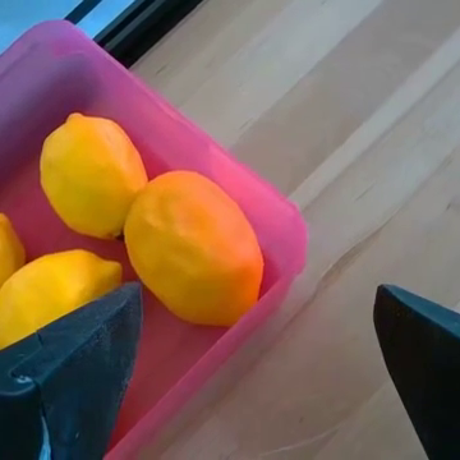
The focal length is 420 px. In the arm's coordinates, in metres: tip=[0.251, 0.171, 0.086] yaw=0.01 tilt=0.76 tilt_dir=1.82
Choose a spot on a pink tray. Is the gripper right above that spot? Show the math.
Pink tray: at (13, 95)
Where the gripper would land: (288, 349)
Error right in the image ≈ -0.135 m
Error up in the image ≈ 0.130 m
Image right, in the arm's axes = (cos(yaw), sin(yaw)) = (cos(0.01), sin(0.01)) = (1.000, 0.010)
Image up, in the arm's axes = (-sin(yaw), cos(yaw)) = (-0.010, 1.000)
Move = error right × image right + error up × image up = -0.135 × (1.000, 0.010) + 0.130 × (-0.010, 1.000) = (-0.136, 0.129) m
Target = tip + move = (0.251, 0.171) + (-0.136, 0.129) = (0.115, 0.300) m
Length of the move = √((-0.136)² + 0.129²) = 0.187 m
Lined up (within 0.02 m)? 0.187 ≥ 0.02, so no
